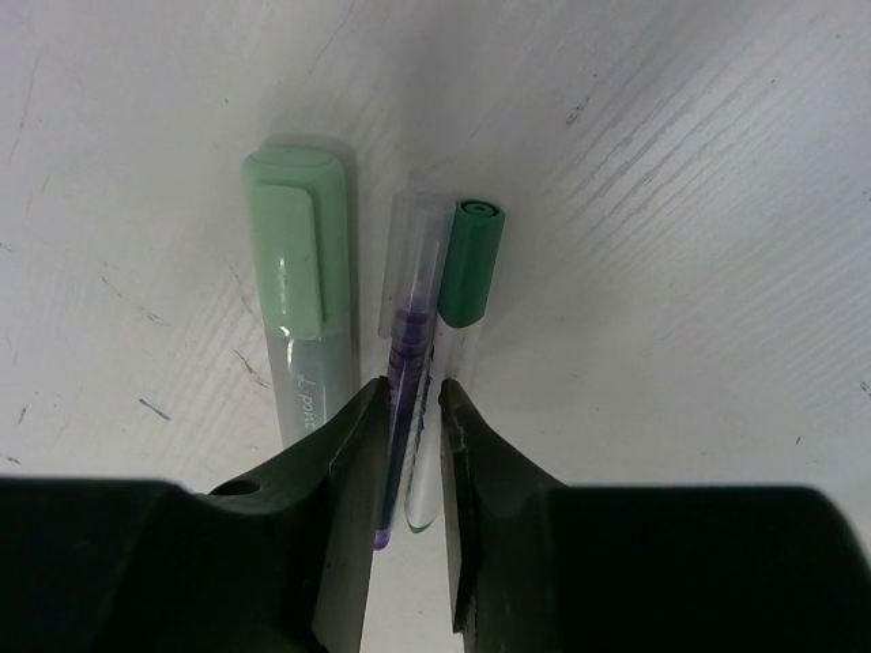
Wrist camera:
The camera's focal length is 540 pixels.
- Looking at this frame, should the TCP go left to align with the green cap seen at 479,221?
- No
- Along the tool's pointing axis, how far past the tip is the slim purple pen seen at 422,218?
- Only counting the approach direction, the slim purple pen seen at 422,218 is forward of the fingertip plane by 0.8 inches.
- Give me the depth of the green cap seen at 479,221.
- The distance between the camera and the green cap seen at 479,221 comes out to 4.9 inches.
